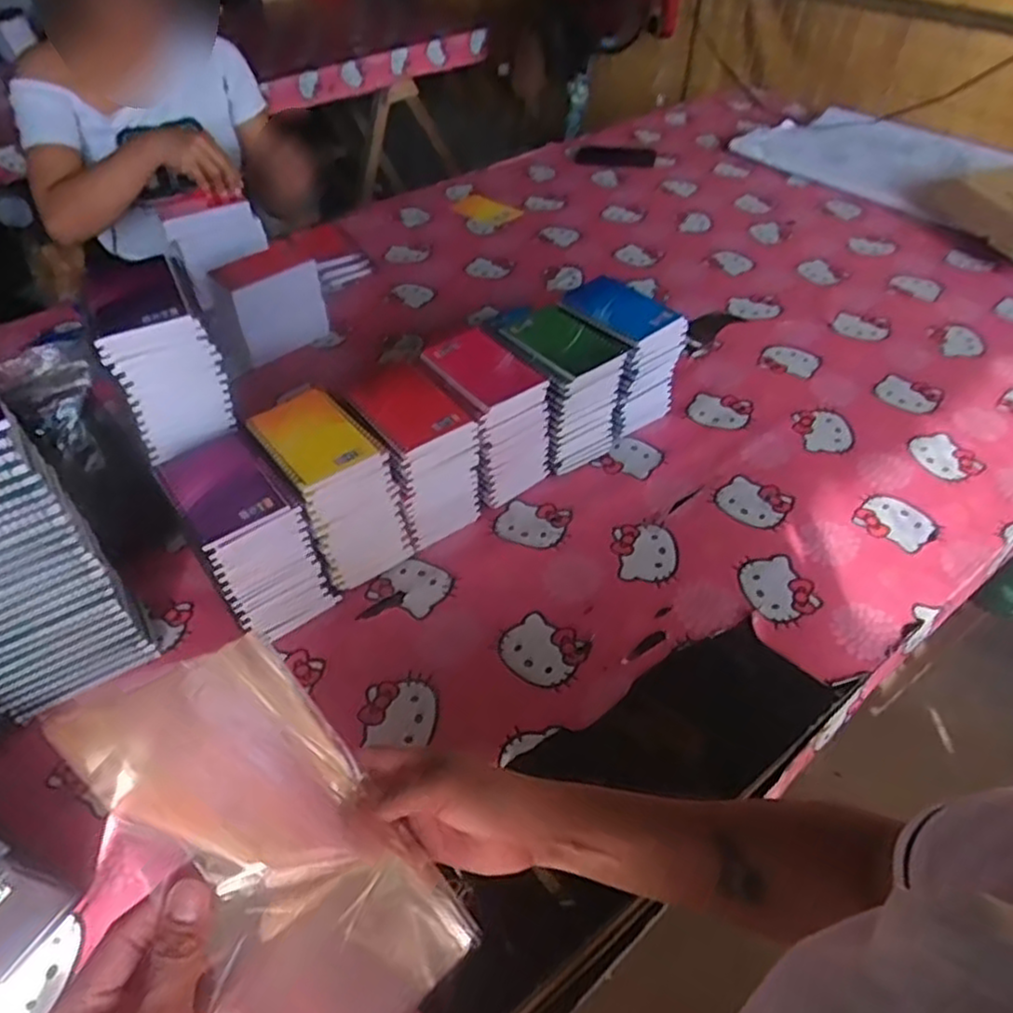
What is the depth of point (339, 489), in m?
0.705
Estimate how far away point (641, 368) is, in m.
0.861
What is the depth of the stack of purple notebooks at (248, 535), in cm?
70.3
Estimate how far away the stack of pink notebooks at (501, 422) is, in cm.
83.4
